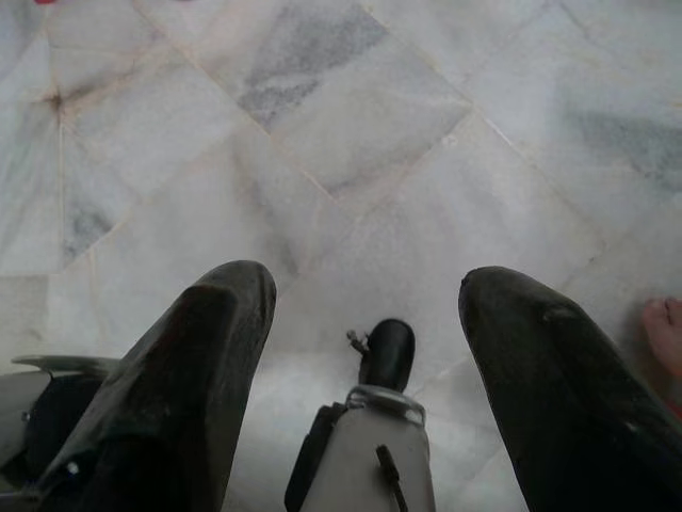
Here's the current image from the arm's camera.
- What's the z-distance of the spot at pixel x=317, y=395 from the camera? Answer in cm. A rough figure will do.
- 65 cm
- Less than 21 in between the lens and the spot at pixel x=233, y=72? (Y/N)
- N
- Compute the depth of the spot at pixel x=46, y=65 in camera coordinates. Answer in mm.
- 788 mm
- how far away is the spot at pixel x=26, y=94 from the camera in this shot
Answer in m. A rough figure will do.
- 0.79 m
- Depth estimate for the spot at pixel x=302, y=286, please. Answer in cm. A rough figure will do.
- 67 cm
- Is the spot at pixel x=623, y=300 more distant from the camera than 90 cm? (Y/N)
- N
